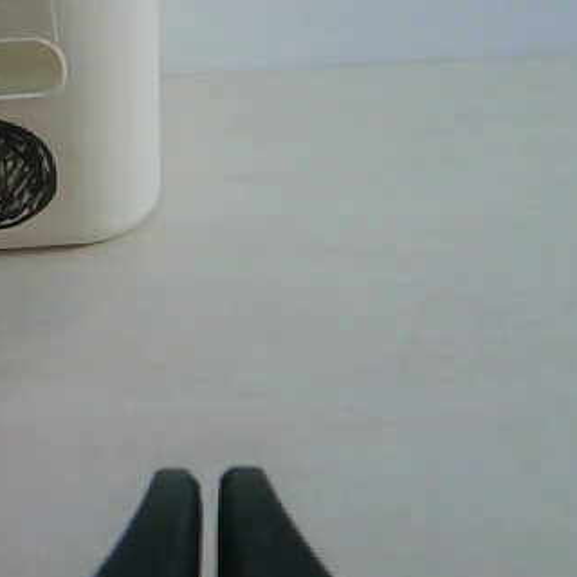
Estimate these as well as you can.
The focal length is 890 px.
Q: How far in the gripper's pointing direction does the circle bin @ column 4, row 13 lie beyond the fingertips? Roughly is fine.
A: 0.30 m
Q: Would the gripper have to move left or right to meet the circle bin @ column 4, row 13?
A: left
